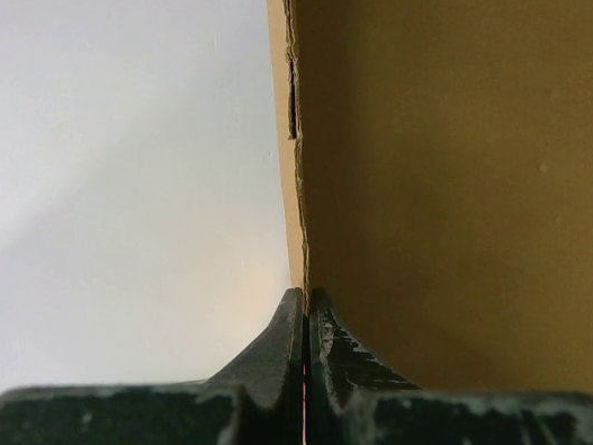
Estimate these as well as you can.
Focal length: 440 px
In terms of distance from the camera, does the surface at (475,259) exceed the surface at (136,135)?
no

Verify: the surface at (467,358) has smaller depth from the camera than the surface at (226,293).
yes

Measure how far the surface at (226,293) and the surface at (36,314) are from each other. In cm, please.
27.9

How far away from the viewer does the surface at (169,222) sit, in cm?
63.0

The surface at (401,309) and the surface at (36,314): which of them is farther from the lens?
surface at (36,314)

